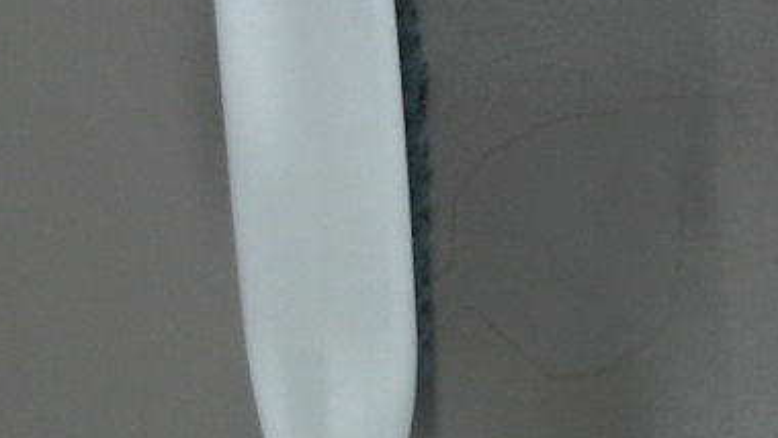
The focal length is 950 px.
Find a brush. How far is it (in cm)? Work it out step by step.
Position in the image: (330, 228)
Endpoints: (234, 228), (426, 213)
Size in the image = sqrt((426 - 234)**2 + (228 - 213)**2) = 193 px
Real size ~ 5.1 cm
Depth = focal length * real size / size in the image = 950 * 5.1 / 193 = 25.1 cm
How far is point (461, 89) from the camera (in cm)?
25.5
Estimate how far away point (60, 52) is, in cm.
26.3
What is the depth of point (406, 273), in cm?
24.6
